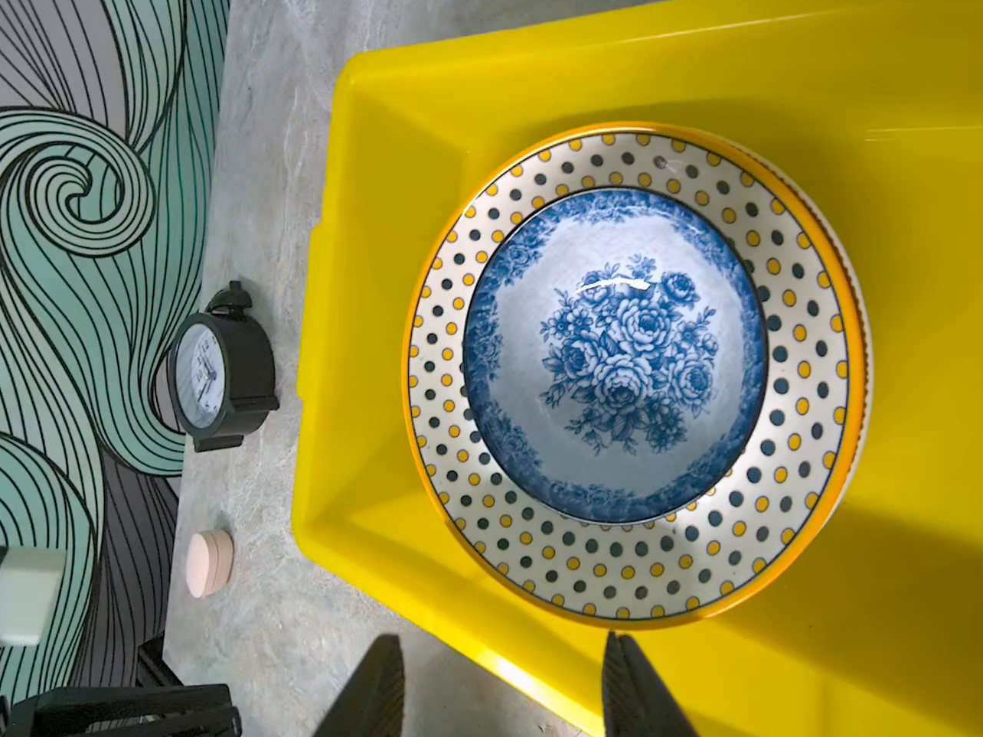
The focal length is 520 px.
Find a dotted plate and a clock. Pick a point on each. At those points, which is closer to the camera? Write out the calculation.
Dotted plate: pixel (674, 569), depth ≈ 22.3 cm
Clock: pixel (220, 367), depth ≈ 44.3 cm
Depths: 22.3 < 44.3
Answer: dotted plate
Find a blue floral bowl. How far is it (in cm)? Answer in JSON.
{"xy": [613, 335], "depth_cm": 23.4}
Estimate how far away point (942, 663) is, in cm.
20.5
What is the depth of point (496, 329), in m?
0.23
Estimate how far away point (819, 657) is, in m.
0.23
